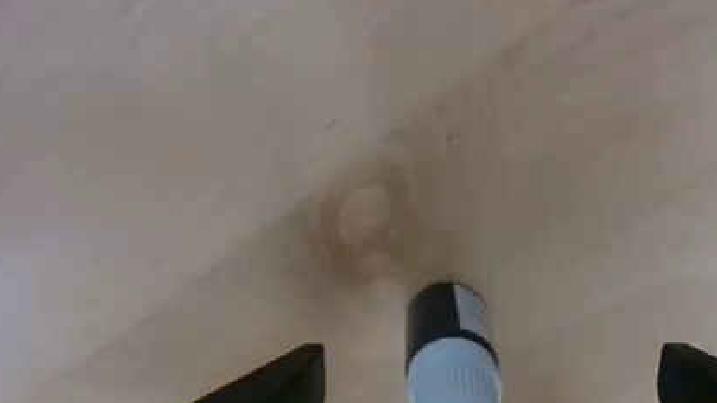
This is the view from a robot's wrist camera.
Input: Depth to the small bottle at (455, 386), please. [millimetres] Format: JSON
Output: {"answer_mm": 103}
